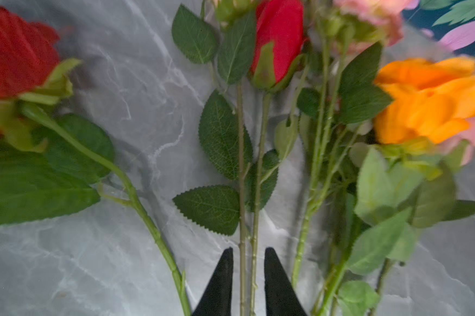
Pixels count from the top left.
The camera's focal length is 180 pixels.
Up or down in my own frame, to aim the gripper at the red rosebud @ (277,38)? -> Up.
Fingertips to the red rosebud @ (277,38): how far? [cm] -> 13.3cm.
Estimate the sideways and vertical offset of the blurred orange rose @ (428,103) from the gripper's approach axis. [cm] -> Right: 11.3cm; up: 6.4cm.
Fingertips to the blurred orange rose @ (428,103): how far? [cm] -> 14.0cm.
